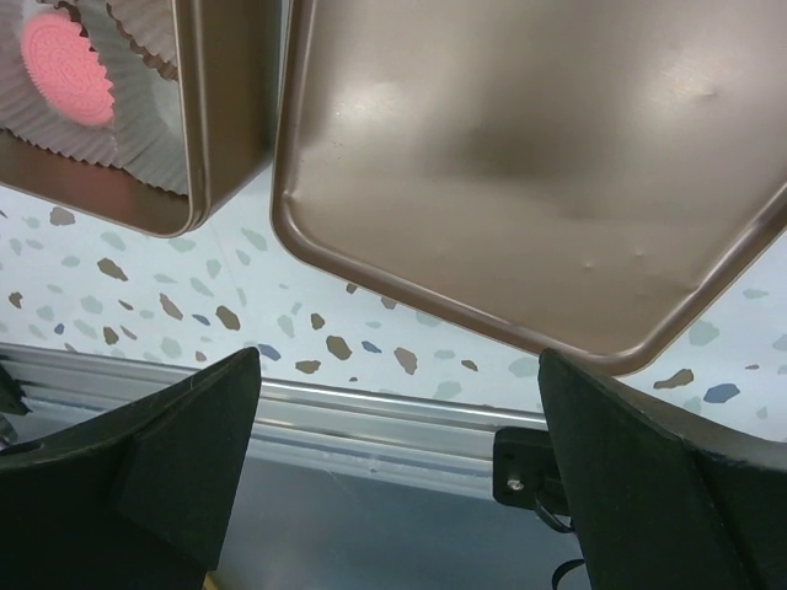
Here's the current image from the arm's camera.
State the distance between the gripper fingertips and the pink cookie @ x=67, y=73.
7.6 inches
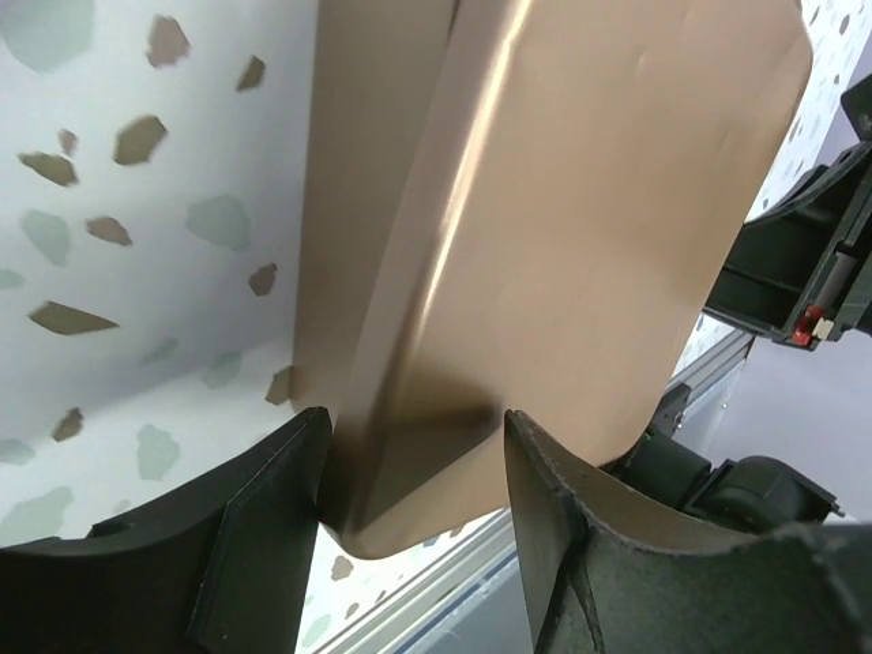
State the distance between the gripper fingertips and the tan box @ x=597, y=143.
3.4 inches
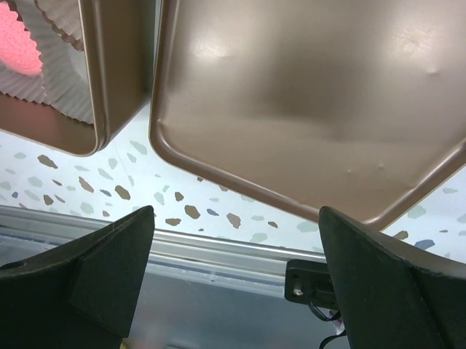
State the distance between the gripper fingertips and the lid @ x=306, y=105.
3.1 inches
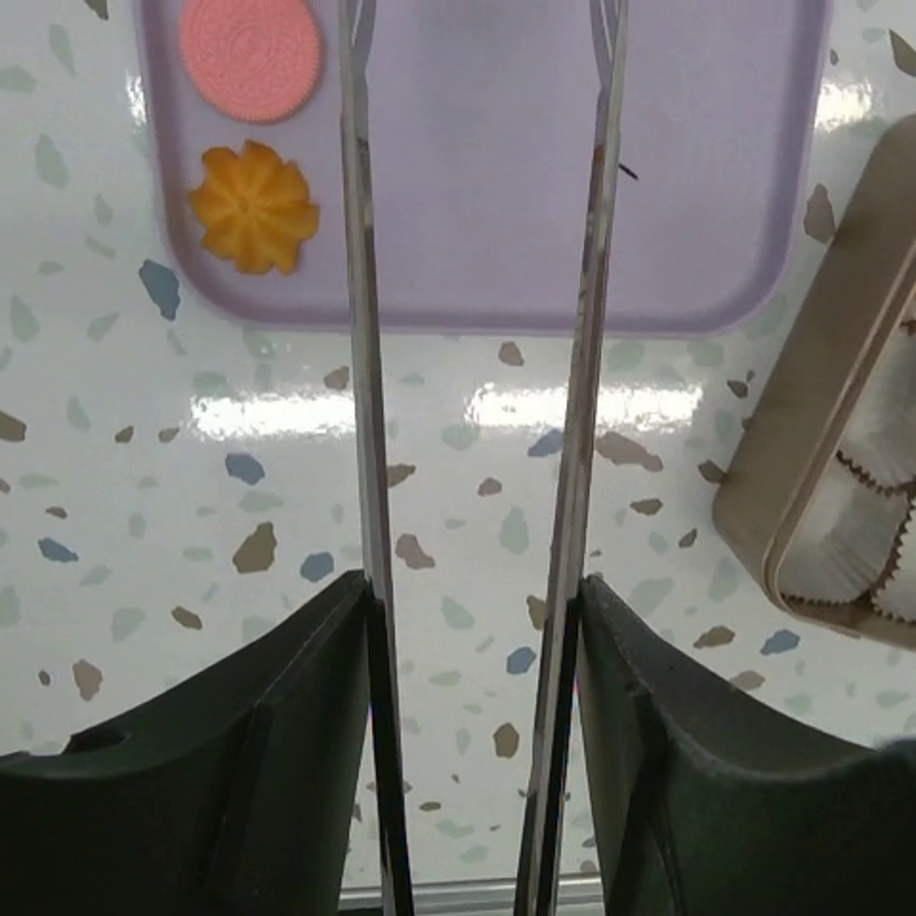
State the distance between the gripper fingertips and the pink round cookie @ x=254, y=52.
7.6 inches
